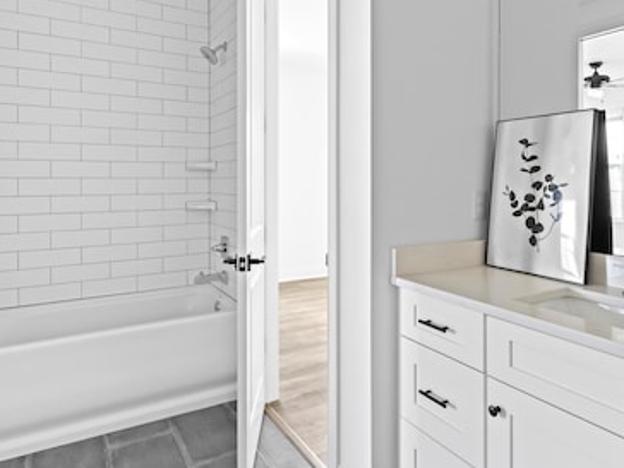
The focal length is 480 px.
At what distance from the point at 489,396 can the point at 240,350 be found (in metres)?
0.96

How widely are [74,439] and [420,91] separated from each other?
2221mm

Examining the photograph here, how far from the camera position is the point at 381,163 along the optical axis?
1.63 meters

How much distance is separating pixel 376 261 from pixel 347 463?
0.79m

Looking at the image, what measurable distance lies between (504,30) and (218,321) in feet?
6.60

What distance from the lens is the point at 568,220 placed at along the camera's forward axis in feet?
5.23

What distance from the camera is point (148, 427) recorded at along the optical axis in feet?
8.32

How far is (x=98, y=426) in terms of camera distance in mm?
2476

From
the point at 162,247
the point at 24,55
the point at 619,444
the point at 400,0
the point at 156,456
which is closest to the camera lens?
the point at 619,444

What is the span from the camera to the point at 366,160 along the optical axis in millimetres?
1632

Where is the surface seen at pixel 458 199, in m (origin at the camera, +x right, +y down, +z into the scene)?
(0.57, -0.14, 1.81)

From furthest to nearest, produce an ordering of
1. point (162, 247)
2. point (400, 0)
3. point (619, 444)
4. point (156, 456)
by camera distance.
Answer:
point (162, 247) > point (156, 456) > point (400, 0) > point (619, 444)

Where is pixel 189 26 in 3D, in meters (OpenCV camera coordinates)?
(-0.85, -1.45, 3.26)

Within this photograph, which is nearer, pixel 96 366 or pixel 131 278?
pixel 96 366

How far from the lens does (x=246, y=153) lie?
1.91m

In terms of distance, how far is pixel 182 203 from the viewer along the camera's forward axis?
338 cm

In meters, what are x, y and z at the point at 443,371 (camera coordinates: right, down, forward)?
(0.41, 0.42, 1.53)

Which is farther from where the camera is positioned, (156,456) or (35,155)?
(35,155)

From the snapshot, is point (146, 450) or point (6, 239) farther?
point (6, 239)

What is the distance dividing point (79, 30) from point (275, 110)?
1.44 meters

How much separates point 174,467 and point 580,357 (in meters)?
1.77

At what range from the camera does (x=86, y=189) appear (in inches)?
122

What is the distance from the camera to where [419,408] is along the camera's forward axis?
1.65 m
